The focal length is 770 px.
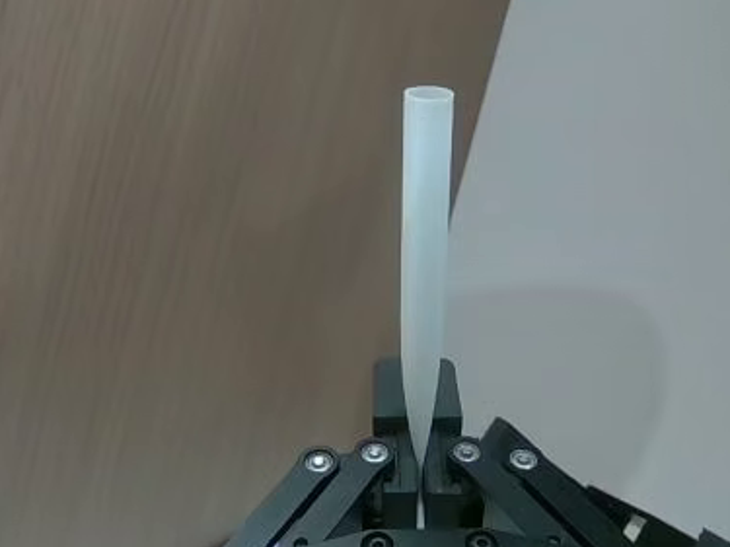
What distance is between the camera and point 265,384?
60.4cm

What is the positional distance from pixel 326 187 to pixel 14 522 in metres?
0.30

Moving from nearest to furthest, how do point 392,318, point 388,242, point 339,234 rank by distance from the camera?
1. point 339,234
2. point 388,242
3. point 392,318

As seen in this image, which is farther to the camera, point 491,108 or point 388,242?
point 491,108

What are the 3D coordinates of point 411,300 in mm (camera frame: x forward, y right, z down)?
(148, 9, 5)

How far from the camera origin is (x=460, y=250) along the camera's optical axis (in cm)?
82.9

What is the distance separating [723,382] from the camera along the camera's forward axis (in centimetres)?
69.9

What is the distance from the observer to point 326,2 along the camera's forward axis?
0.52m

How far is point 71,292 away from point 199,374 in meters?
0.14

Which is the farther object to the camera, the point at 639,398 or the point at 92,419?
the point at 639,398

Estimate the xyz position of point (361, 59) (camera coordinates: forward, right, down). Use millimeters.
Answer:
(577, -3, -164)

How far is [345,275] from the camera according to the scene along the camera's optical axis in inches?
26.00

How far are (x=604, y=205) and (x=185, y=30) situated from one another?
0.48 meters

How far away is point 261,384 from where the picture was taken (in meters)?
0.60

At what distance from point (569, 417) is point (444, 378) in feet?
2.14

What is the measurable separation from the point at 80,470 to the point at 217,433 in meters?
0.12

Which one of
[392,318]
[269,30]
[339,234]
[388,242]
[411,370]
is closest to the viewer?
[411,370]

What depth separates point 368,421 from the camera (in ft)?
2.64

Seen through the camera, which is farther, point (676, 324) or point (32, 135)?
point (676, 324)

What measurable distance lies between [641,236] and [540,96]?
0.578 feet

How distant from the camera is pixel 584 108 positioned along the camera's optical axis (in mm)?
753

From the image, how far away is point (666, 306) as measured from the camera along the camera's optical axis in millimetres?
721

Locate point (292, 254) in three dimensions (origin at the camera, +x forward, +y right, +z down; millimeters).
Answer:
(576, -53, -15)
